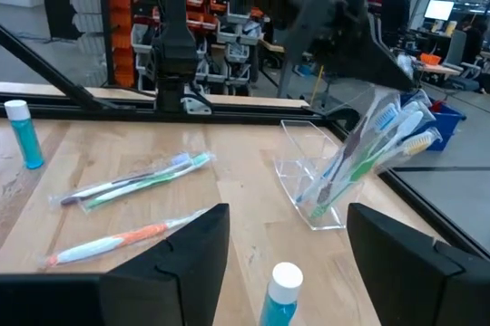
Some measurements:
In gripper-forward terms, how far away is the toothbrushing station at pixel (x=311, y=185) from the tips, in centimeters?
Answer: Approximately 27.1cm.
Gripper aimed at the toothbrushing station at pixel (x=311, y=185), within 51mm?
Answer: no
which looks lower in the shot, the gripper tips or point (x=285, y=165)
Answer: The gripper tips.
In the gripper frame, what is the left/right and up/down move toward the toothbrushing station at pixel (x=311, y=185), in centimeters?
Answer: Right: 6.0cm, down: 11.2cm.
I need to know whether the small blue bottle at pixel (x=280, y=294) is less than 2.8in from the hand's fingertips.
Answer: no
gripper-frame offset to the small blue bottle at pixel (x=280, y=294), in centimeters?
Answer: Right: 0.4cm, down: 10.4cm, forward: 6.6cm.
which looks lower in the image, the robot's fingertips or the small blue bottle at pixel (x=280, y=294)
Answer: The small blue bottle at pixel (x=280, y=294).
